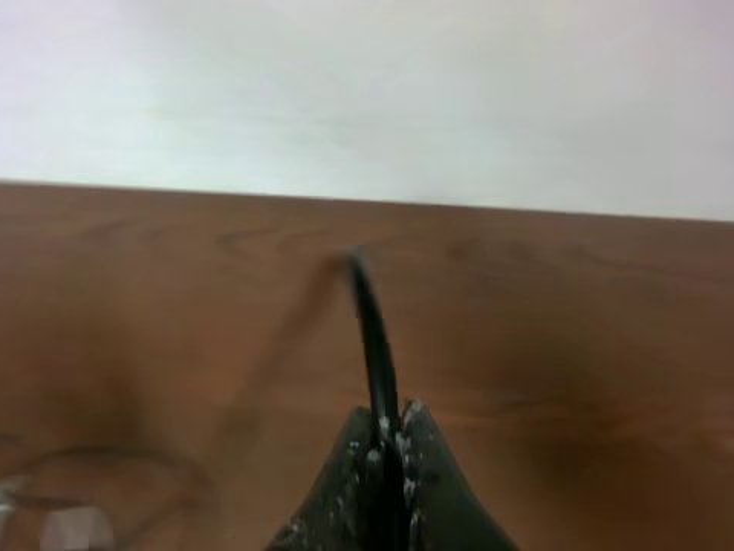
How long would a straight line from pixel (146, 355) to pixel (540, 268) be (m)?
Approximately 0.527 m.
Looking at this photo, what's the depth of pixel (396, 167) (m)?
Approximately 0.705 m.
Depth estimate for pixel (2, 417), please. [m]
Approximately 0.577 m.
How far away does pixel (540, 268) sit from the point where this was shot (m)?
Approximately 0.678 m.
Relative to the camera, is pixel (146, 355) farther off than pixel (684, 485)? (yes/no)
Yes.
